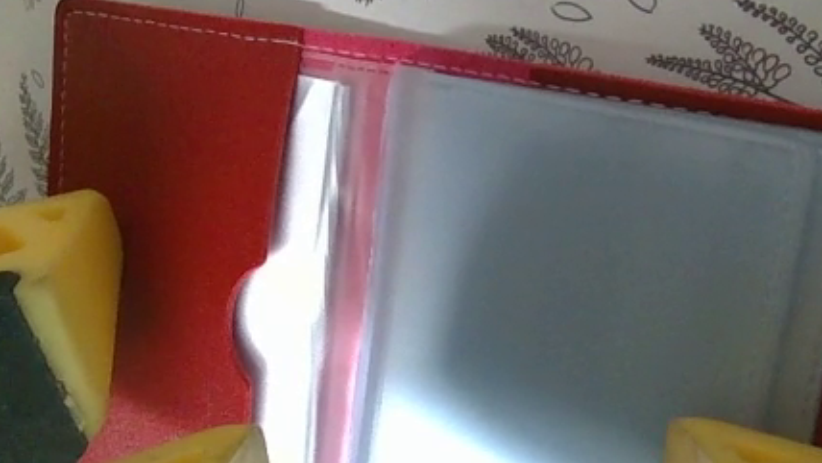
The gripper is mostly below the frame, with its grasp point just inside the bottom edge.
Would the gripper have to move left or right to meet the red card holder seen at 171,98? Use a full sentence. To bring the tool in line with the red card holder seen at 171,98, nudge it left.
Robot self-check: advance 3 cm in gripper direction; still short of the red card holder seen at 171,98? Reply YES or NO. YES
